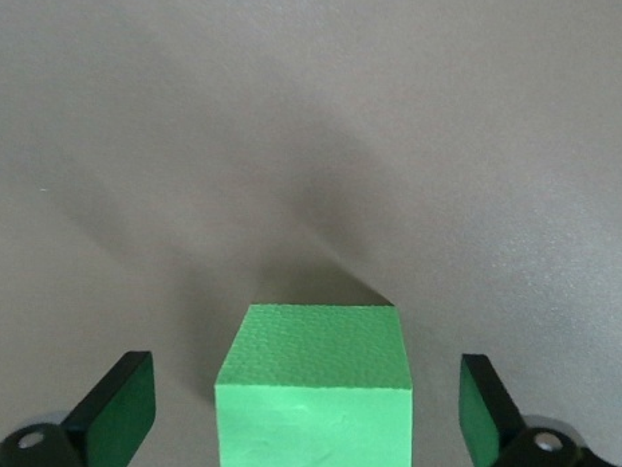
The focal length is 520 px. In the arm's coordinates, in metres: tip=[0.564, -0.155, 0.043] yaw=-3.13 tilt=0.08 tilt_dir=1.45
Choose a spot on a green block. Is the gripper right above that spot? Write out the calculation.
Green block: at (315, 404)
Going straight down, the gripper lands at: (306, 383)
Gap right in the image: about 0.003 m
Gap up in the image: about -0.002 m
Image right, in the arm's axes = (cos(yaw), sin(yaw)) = (cos(-3.13), sin(-3.13)) = (-1.000, -0.012)
Image up, in the arm's axes = (-sin(yaw), cos(yaw)) = (0.012, -1.000)
Move = gap right * image right + gap up * image up = 0.003 * (-1.000, -0.012) + (-0.002) * (0.012, -1.000) = (-0.003, 0.002) m
Target = tip + move = (0.564, -0.155) + (-0.003, 0.002) = (0.561, -0.153) m
Distance to move = sqrt((-0.003)^2 + 0.002^2) = 0.004 m
Lined up (within 0.02 m)? 0.004 < 0.02, so yes
